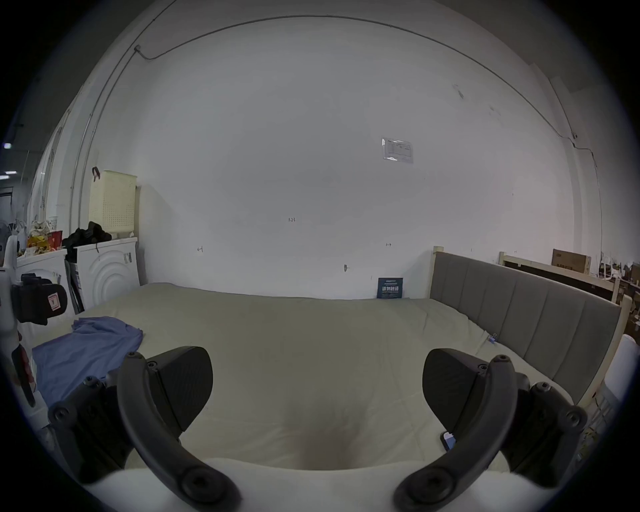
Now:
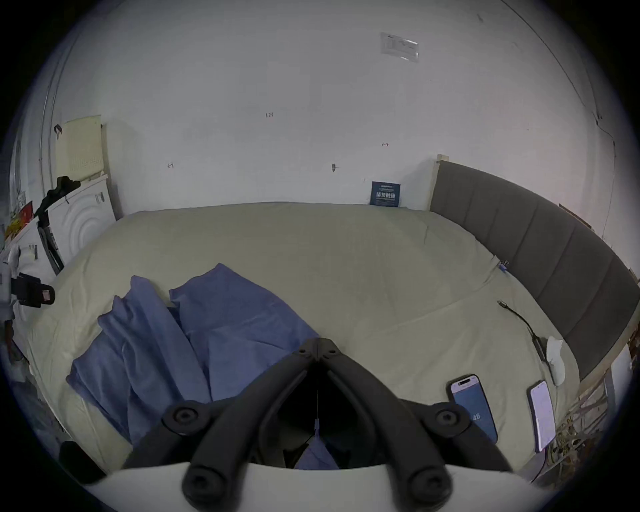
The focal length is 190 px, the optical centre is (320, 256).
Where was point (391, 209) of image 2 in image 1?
[395, 301]
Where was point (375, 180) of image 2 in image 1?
[380, 277]
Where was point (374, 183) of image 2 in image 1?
[380, 279]
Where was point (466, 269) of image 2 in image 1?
[458, 348]
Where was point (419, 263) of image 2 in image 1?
[418, 350]
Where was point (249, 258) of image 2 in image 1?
[281, 350]
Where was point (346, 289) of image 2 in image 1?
[361, 376]
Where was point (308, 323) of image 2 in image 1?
[335, 401]
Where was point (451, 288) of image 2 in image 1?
hidden
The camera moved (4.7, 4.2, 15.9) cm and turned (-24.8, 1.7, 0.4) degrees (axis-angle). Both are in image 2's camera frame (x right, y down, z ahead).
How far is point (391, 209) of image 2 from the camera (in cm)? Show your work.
Same point in image 1: (395, 301)
Lens distortion: small
With the camera's turn undone = (395, 301) rotated by (24.8, -1.7, -0.4) degrees = (388, 217)
Parallax in y = 217 - 209 = 8 px, too small to triangulate
Depth by eye: about 89.7 cm
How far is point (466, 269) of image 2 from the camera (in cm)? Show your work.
Same point in image 1: (458, 348)
Lens distortion: too large to triangulate
Depth by eye: about 45.3 cm
